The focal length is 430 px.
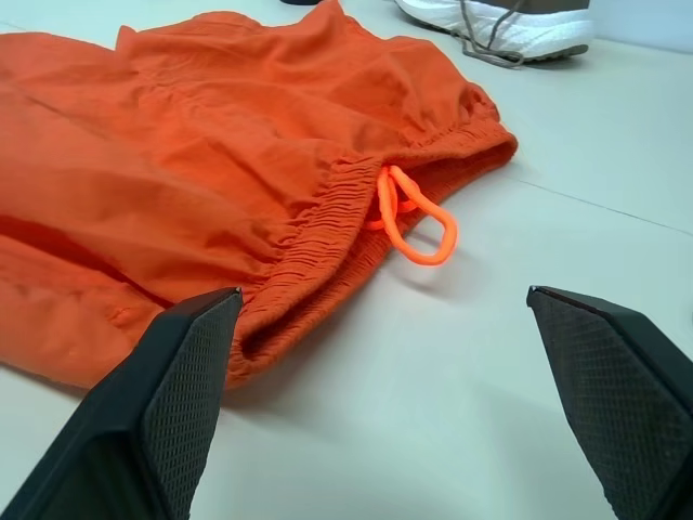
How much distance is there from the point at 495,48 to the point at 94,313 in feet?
1.402

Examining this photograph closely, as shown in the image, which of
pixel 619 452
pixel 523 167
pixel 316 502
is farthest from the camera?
pixel 523 167

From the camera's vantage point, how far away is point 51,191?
0.164m

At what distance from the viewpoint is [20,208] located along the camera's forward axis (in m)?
0.163

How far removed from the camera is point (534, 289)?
10.2cm

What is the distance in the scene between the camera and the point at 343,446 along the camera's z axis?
133 millimetres

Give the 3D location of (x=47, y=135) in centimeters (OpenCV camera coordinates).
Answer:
(-13.8, -5.9, 19.8)

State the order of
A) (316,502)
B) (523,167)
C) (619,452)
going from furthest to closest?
(523,167) → (316,502) → (619,452)

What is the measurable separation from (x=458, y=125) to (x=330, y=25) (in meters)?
0.178

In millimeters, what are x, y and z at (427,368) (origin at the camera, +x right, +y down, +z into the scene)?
(31, 40, 158)

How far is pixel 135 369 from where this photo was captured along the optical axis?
0.208 ft

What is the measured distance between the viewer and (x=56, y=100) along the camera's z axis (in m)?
0.260

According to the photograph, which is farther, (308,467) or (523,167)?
(523,167)

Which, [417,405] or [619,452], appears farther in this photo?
[417,405]

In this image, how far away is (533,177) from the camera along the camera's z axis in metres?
0.269

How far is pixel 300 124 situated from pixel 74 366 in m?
0.168

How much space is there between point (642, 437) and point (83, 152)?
208 mm

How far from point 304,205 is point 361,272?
39 millimetres

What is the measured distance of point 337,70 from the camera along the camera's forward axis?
0.308 m

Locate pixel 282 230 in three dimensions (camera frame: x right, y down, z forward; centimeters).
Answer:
(-2.3, -1.2, 16.7)

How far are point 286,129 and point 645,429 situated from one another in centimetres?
22.5

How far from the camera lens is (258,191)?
0.654 ft

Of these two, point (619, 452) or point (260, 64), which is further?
point (260, 64)
